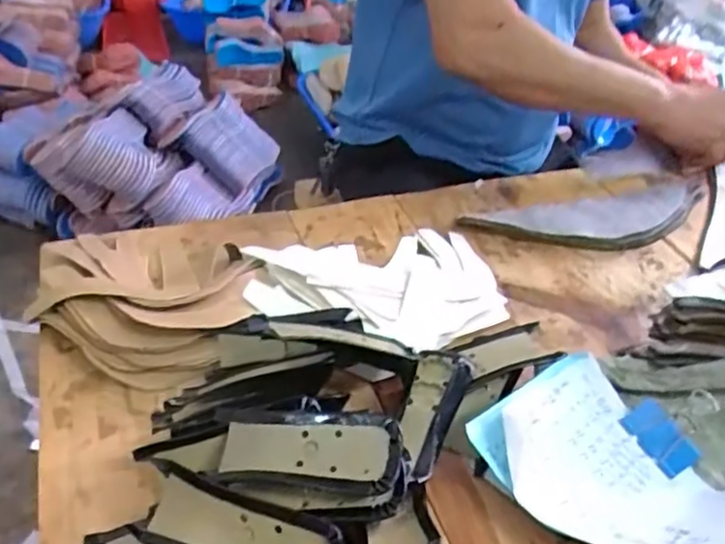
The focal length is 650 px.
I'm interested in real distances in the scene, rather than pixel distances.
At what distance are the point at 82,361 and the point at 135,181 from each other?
1151 millimetres

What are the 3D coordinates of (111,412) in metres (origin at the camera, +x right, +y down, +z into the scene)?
(-0.176, 0.099, 0.457)

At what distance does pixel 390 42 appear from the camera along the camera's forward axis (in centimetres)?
89.6

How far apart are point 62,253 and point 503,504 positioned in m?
0.41

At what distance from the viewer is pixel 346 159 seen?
1.04 meters

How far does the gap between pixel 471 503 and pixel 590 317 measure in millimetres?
237

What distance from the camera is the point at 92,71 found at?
2288mm

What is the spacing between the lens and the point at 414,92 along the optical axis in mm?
906

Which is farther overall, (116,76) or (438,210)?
(116,76)

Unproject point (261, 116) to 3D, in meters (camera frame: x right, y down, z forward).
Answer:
(-0.397, -0.613, 2.561)

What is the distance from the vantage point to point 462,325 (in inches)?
20.99

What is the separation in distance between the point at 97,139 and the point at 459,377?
1353mm

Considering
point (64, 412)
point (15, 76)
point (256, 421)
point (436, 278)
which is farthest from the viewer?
point (15, 76)

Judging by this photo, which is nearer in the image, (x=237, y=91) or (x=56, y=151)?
(x=56, y=151)

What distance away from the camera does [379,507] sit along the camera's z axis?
0.36 m

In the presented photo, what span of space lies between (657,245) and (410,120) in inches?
15.58

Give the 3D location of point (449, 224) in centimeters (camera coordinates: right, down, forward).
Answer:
(9.2, -5.1, 68.6)

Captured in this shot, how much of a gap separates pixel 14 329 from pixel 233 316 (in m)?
1.16

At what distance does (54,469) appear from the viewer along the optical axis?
0.41 meters

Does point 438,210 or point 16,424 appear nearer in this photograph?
point 438,210

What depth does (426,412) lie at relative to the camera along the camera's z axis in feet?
1.47

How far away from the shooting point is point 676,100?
0.75m

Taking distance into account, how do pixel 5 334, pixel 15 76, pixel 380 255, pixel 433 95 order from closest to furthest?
pixel 380 255, pixel 433 95, pixel 5 334, pixel 15 76
